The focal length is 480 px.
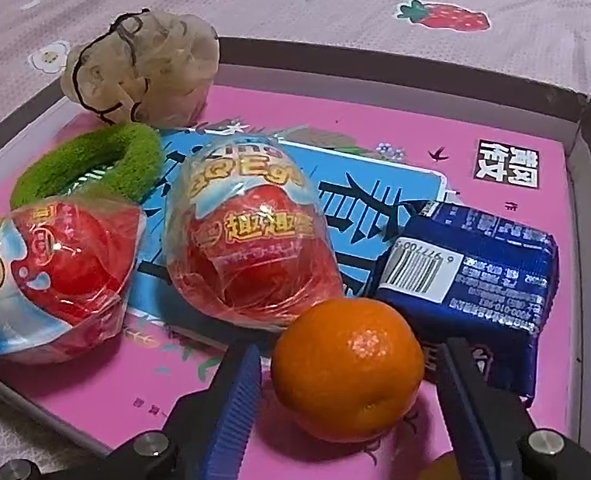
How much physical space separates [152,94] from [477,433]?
208mm

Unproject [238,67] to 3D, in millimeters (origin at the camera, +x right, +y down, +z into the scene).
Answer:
(-36, -104, 275)

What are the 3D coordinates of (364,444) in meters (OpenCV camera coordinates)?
(0.018, 0.058, 0.125)

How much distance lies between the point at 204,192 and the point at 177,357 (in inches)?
2.18

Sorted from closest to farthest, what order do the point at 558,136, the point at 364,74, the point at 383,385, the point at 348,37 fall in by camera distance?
the point at 383,385
the point at 558,136
the point at 364,74
the point at 348,37

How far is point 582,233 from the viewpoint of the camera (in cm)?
17.1

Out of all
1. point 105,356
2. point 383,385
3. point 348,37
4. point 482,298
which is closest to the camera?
point 383,385

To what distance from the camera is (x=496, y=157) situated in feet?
0.700

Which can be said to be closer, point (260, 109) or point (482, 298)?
point (482, 298)

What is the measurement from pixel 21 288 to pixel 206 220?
0.191 ft

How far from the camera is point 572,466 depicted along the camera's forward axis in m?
0.062

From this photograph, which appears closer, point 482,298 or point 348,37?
point 482,298

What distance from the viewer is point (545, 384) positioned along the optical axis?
0.130m

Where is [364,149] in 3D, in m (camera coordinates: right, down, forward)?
(0.033, -0.044, 0.226)

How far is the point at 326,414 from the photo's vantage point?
10.8 centimetres

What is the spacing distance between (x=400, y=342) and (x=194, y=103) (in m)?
0.182

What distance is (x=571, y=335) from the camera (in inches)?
5.62

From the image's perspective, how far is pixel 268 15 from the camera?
35.6 cm

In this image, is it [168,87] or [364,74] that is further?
[364,74]

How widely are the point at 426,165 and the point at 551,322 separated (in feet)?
0.320

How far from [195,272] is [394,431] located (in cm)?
7.3

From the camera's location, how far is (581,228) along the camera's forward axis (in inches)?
6.85

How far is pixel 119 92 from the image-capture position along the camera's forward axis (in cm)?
21.2
